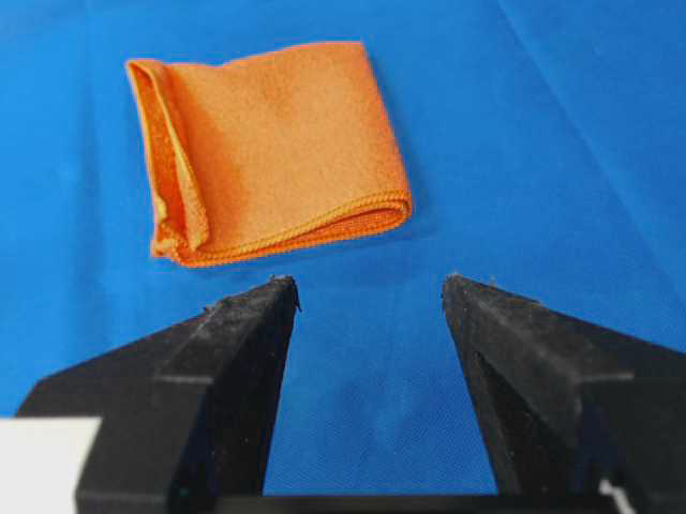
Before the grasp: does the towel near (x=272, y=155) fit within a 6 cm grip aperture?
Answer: no
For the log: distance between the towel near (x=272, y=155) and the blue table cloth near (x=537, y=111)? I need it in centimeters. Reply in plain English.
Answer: Taking depth into account, the towel near (x=272, y=155) and the blue table cloth near (x=537, y=111) are 15.7 cm apart.
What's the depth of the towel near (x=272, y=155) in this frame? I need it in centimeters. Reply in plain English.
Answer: The depth of the towel near (x=272, y=155) is 38.3 cm.
